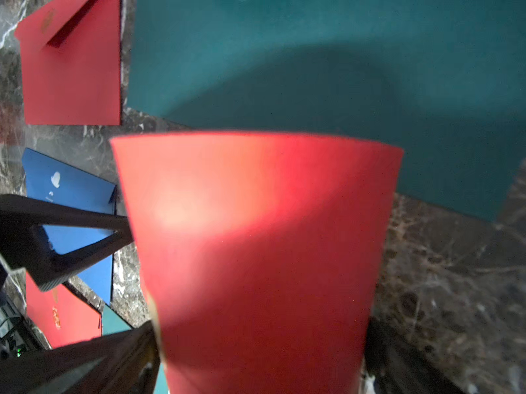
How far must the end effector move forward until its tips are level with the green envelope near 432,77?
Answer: ~2.6 cm
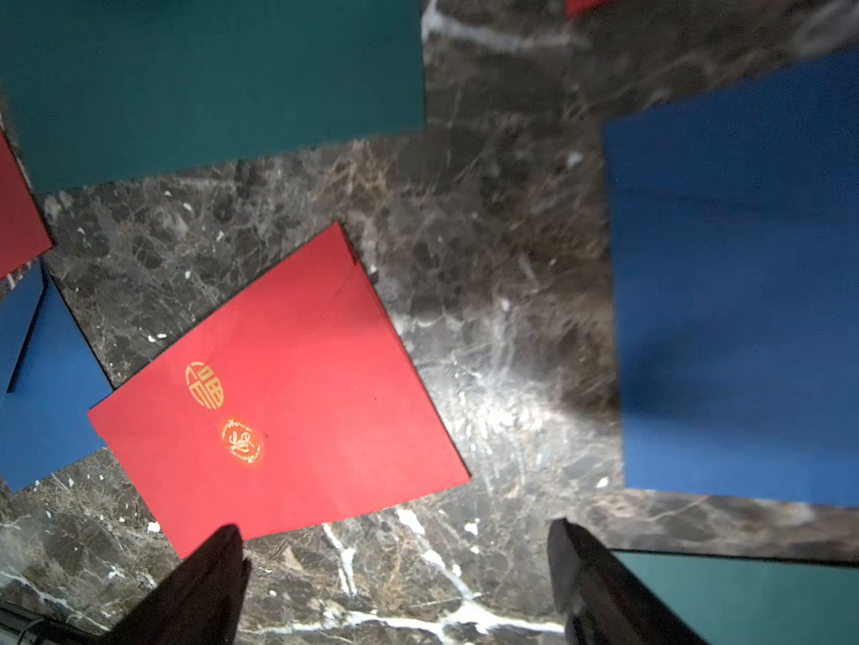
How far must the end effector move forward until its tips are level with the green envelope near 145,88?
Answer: ~11.5 cm
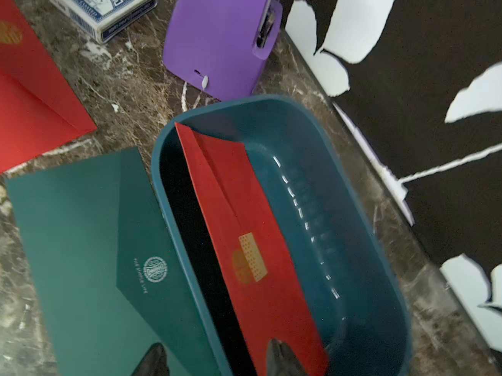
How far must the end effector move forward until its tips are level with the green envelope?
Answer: ~9.4 cm
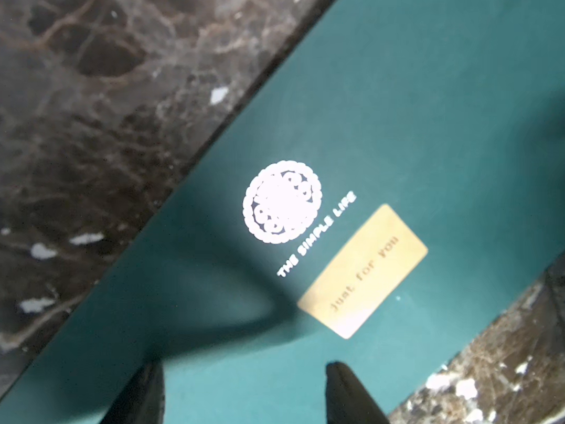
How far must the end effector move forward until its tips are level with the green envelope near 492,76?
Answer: ~3.1 cm
